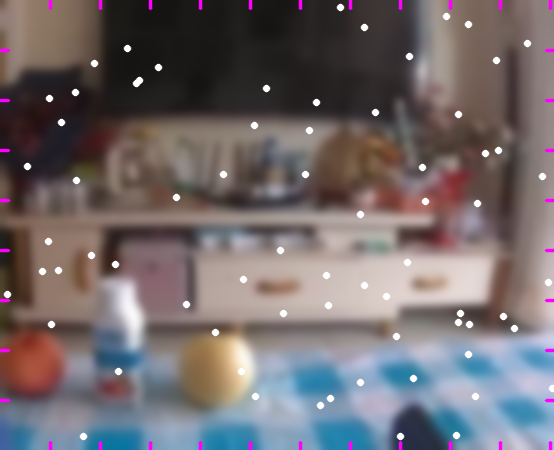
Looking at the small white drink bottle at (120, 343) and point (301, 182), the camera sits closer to the small white drink bottle at (120, 343).
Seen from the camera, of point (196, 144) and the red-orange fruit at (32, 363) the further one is point (196, 144).
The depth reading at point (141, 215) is 150 cm.
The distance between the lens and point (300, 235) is 165 cm.
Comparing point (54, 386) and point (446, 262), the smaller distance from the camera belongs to point (54, 386).
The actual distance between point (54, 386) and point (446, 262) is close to 146 cm.
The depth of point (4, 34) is 157 cm.
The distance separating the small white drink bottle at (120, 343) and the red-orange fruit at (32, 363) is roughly 11 cm.
